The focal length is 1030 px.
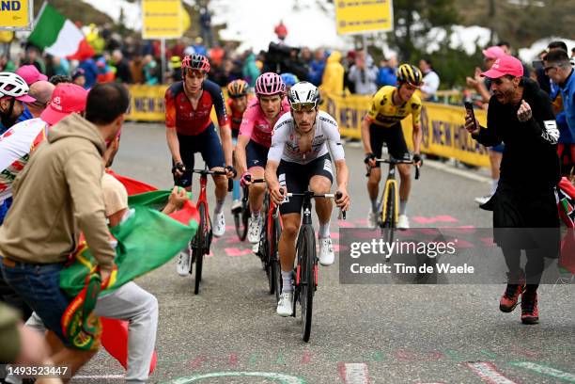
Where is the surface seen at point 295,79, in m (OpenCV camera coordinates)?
(0.10, -1.37, 12.55)

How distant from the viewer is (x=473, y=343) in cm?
763

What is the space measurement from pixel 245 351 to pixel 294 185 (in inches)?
65.3

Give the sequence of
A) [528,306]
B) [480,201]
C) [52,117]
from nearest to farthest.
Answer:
[52,117], [528,306], [480,201]

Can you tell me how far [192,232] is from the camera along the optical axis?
5473mm

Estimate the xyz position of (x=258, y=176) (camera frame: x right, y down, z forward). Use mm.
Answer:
(-280, -151, 10055)

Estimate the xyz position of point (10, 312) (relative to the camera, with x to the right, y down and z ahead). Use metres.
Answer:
(-0.85, 0.37, 3.18)

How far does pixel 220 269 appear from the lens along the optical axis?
10828 millimetres

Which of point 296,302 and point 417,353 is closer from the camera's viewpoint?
point 417,353

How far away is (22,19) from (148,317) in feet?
24.6

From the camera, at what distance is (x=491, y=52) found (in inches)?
516

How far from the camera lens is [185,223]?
219 inches

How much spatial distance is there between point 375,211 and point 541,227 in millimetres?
4405

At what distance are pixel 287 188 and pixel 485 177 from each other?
32.2ft

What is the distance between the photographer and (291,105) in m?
7.99

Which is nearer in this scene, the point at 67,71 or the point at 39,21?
the point at 39,21

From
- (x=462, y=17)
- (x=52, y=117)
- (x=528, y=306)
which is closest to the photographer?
(x=52, y=117)

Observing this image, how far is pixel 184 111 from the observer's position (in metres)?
10.4

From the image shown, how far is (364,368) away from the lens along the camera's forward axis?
6.98 metres

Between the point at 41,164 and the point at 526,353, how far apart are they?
388cm

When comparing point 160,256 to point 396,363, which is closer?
point 160,256

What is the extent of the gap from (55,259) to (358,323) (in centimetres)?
370

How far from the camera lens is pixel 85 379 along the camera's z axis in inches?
265
